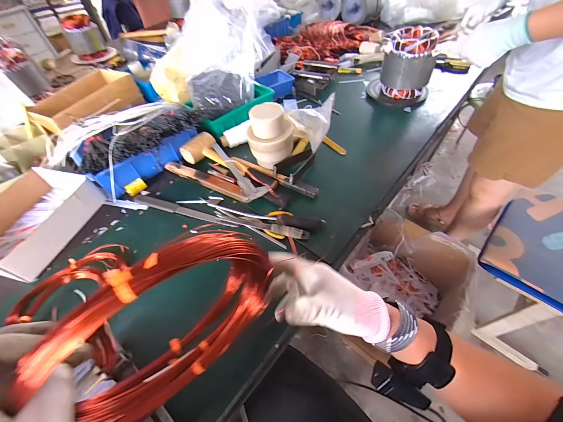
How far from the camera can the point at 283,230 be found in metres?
0.526

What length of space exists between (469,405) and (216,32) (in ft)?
3.254

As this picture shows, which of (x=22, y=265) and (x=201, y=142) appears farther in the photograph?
(x=201, y=142)

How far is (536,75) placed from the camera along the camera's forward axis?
676 mm

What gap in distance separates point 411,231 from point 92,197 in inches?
38.81

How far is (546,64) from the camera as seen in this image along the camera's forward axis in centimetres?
64.7

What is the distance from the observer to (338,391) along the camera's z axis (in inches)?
19.70

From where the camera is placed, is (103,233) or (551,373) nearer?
(103,233)

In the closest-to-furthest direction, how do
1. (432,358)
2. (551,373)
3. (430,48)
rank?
(432,358), (430,48), (551,373)

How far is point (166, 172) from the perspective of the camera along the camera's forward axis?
698mm

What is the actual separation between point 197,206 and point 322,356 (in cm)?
86.1

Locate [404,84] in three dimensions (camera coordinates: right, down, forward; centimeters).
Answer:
(39.6, -40.4, 79.9)

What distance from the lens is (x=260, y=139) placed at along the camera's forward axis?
0.587 meters

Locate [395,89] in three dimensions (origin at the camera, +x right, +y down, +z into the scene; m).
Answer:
(0.376, -0.401, 0.821)

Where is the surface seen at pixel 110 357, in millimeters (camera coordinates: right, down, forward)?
(-234, 201, 341)

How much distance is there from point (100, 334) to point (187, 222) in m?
0.274

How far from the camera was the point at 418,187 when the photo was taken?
1.674 m

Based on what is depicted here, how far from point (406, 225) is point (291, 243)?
0.598m

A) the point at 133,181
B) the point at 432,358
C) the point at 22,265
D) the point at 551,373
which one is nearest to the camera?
the point at 432,358

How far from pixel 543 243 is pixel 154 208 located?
1181 millimetres

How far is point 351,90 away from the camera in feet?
3.008

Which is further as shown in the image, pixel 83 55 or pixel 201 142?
pixel 83 55

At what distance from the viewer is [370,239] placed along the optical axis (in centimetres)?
108.0
